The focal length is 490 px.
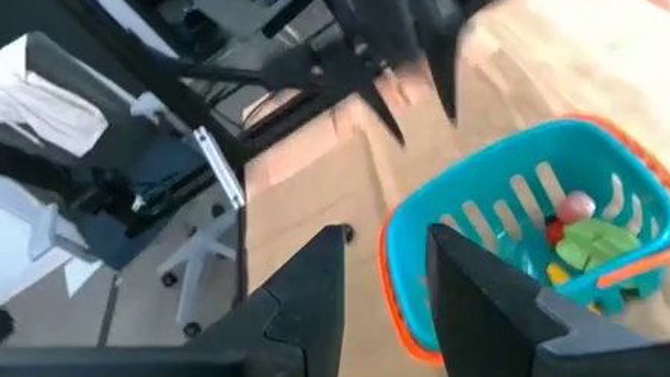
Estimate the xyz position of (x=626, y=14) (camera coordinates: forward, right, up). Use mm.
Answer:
(600, 371, 221)

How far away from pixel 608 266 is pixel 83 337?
273.2 cm

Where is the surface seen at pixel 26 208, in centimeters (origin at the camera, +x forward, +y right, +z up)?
(285.8, -177.3, -11.4)

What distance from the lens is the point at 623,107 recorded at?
0.522 meters

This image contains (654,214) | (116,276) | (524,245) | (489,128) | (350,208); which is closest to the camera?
(654,214)

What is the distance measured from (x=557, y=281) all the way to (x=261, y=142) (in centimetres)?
59.7

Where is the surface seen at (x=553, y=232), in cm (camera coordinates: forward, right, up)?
(46.1, 20.6, -4.1)

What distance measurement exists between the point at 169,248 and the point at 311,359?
267.0cm

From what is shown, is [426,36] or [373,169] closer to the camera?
[426,36]

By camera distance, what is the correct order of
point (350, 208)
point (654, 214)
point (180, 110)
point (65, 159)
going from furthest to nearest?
point (65, 159) > point (180, 110) > point (350, 208) > point (654, 214)

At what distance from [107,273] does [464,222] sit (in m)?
2.753

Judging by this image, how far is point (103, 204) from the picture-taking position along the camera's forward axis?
36.15 inches

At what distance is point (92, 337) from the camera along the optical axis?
2493 millimetres

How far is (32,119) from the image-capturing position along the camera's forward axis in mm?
1808

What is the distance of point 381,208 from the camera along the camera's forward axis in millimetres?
639

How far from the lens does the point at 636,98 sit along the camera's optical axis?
1.709 ft

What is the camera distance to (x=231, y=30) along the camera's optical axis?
1242 millimetres

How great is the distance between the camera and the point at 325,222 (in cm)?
68.5

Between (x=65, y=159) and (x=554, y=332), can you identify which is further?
(x=65, y=159)

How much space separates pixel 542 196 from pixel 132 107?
1815 mm

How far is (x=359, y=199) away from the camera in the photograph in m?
0.673

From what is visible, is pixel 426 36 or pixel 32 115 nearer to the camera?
pixel 426 36

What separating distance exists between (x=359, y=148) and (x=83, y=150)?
1.552 meters
